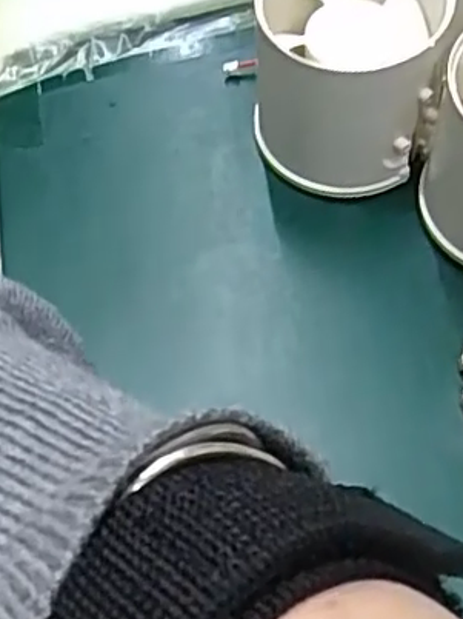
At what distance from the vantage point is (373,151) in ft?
0.81

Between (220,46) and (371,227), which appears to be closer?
(371,227)

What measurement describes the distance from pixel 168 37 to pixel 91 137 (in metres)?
0.04

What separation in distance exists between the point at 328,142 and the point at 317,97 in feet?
0.06

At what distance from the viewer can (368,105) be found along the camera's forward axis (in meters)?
0.23

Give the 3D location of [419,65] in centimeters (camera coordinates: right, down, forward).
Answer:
(4.7, -6.1, 22.0)

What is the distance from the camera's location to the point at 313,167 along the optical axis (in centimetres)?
24.7

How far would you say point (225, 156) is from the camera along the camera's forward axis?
0.882 feet

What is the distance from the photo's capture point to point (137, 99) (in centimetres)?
28.0

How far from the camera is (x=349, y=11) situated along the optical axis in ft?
0.79

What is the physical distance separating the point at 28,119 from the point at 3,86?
0.63 inches

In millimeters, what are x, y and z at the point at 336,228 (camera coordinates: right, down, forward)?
(31, -24, 264)

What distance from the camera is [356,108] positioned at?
230mm

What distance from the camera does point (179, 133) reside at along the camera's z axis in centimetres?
27.2

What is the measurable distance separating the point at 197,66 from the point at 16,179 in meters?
0.07

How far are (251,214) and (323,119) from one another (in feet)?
0.14

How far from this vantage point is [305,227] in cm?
26.7

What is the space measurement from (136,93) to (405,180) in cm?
9.1

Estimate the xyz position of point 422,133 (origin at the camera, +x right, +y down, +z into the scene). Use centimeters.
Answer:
(5.5, -5.0, 25.1)
